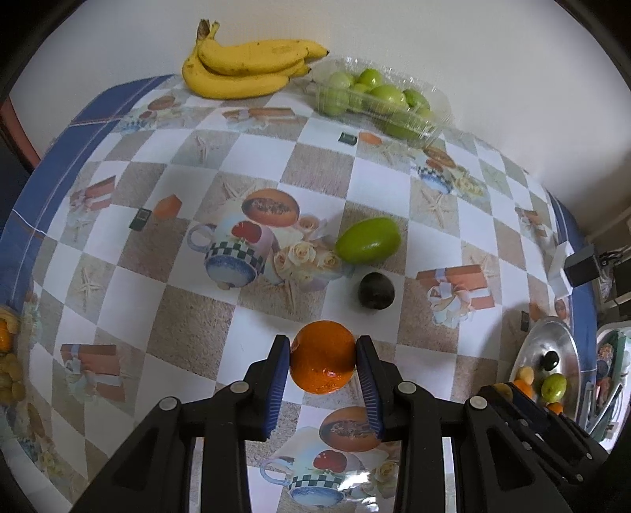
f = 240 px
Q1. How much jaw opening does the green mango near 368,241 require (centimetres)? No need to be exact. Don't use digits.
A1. Four centimetres

